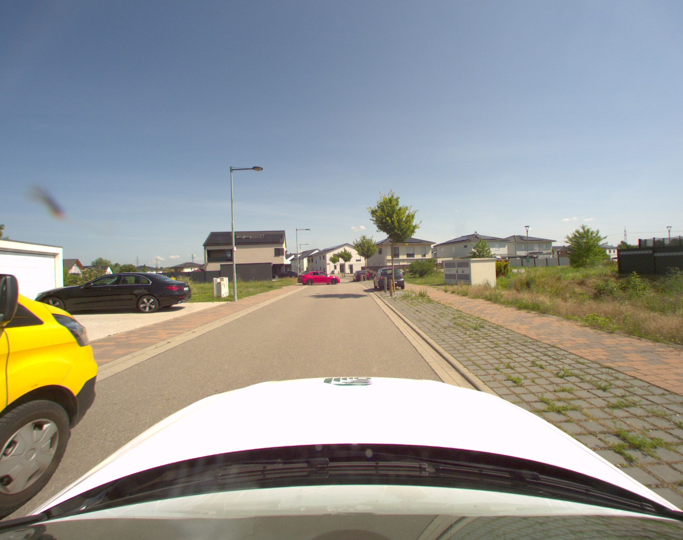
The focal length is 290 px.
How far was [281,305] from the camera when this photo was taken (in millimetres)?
12333

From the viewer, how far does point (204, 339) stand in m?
6.51

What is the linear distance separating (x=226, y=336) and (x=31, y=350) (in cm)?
477

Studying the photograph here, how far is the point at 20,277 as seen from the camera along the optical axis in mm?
1852

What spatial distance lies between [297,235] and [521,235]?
193 feet

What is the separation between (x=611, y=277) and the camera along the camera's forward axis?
750 inches

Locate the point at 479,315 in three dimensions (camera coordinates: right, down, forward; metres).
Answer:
(3.82, 1.24, 8.09)

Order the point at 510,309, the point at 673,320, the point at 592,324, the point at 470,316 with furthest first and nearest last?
1. the point at 510,309
2. the point at 470,316
3. the point at 592,324
4. the point at 673,320

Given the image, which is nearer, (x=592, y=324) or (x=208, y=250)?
(x=592, y=324)

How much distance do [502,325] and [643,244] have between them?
22729 mm

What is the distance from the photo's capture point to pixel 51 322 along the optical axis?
7.31 ft

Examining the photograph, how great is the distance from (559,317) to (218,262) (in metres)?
51.1

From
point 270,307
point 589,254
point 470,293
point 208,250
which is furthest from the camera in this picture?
point 208,250

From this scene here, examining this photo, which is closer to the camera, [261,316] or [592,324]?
[592,324]

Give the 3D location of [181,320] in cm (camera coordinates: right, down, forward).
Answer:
(-487, 152, 883)

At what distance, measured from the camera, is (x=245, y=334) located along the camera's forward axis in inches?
267

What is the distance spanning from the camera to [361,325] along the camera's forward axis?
770 centimetres

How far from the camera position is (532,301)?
8657 millimetres

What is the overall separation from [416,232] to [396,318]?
7885 millimetres

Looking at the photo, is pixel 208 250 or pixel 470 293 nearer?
pixel 470 293

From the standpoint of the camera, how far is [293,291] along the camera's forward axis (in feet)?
66.4

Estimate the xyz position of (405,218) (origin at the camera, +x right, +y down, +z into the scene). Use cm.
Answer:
(344, -278, 1581)

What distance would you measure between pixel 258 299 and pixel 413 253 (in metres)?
45.9
